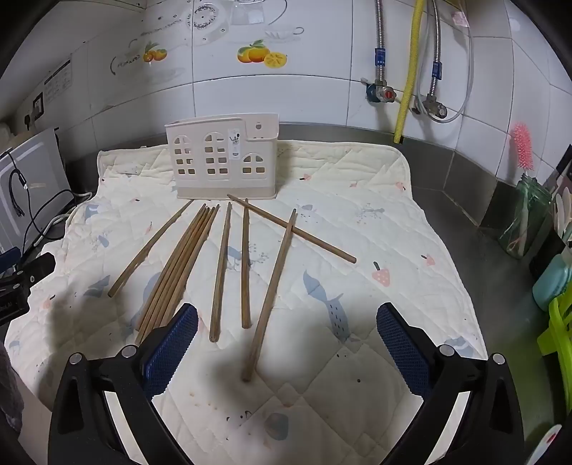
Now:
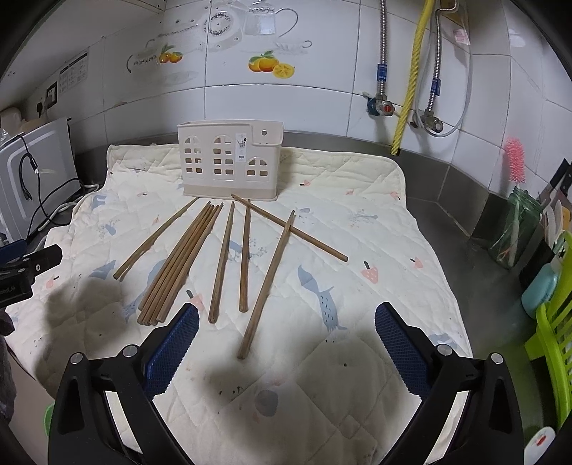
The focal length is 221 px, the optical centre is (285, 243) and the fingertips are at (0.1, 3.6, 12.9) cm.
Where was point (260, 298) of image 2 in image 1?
[264, 312]
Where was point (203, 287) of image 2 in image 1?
[201, 301]
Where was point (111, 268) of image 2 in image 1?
[106, 284]
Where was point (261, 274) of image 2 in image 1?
[264, 284]
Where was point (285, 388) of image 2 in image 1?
[296, 410]
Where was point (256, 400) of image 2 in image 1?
[265, 424]
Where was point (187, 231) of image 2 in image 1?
[182, 238]
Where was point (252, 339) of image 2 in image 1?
[258, 358]
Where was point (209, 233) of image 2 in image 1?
[205, 239]
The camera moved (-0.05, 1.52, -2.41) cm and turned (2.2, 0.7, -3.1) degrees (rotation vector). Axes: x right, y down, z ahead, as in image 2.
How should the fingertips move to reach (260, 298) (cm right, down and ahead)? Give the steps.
Match in image 1: (264, 312)
Lens distortion: small
Without the rotation = (264, 312) rotated by (-2.2, -0.7, 3.1) degrees = (257, 320)
Shift in y = 320 − 298 = 22 px
Pixels from centre = 320 − 243 = 77 px
Depth = (focal length × move down − pixels from centre × move ahead) ÷ shift = (221 × 1.52 − 77 × (-2.41)) ÷ 22 = (335.92 − (-185.57)) ÷ 22 = 521.49 ÷ 22 = 23.7 cm
Right of the camera ≈ -2.7 cm
Down from the camera ≈ 6.1 cm
From the fingertips = (right, down, depth) − fingertips = (-2.7, 6.1, 23.7) − (0.1, 3.6, 12.9) = (-2.8, 2.5, 10.8) cm
Is that point where the fingertips would close? no
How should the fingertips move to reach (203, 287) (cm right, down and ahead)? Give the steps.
Match in image 1: (201, 301)
Lens distortion: too large to triangulate
Depth ≈ 23.5 cm
Right of the camera ≈ -9.3 cm
Down from the camera ≈ 4.9 cm
From the fingertips = (right, down, depth) − fingertips = (-9.3, 4.9, 23.5) − (0.1, 3.6, 12.9) = (-9.4, 1.3, 10.6) cm
Is that point where the fingertips would close? no
